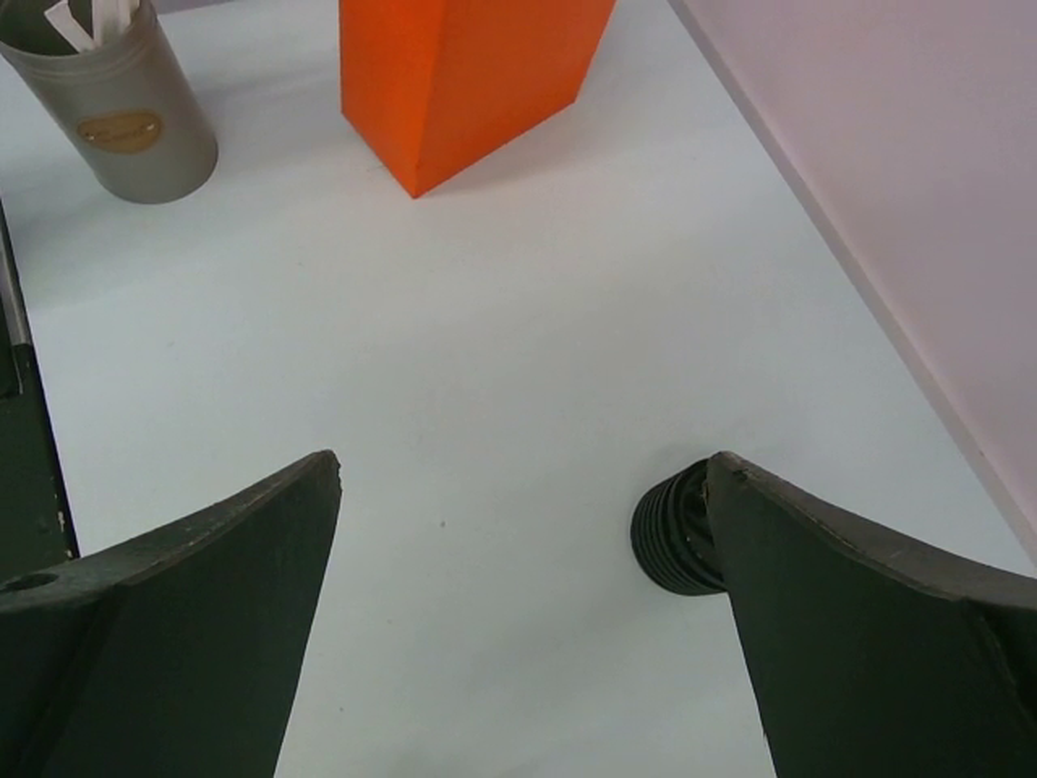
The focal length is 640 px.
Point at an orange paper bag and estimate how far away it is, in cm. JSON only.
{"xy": [448, 80], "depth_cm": 45.3}
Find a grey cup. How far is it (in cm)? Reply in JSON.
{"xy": [120, 98], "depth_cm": 44.9}
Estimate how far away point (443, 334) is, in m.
0.543
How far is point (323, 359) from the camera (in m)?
0.522
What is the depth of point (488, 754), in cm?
43.8
